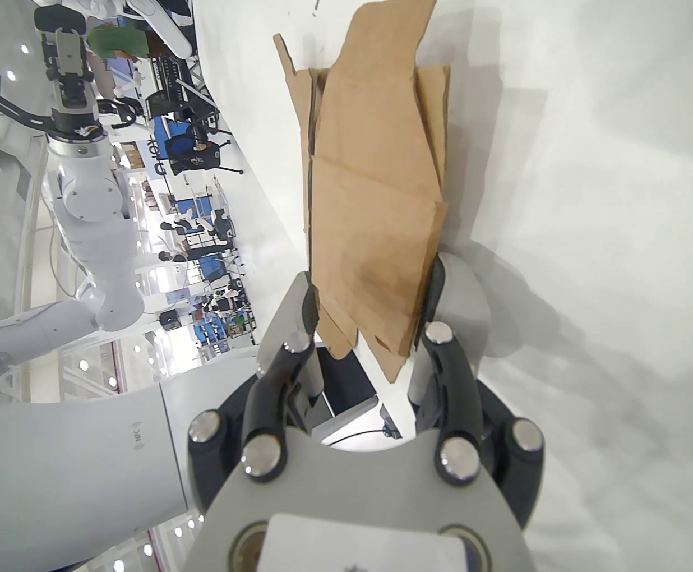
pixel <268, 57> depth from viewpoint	213 millimetres
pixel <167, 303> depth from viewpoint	5501 millimetres
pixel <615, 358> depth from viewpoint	76 millimetres
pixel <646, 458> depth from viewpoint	75 millimetres
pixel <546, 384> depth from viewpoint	98 millimetres
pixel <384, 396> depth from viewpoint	220 millimetres
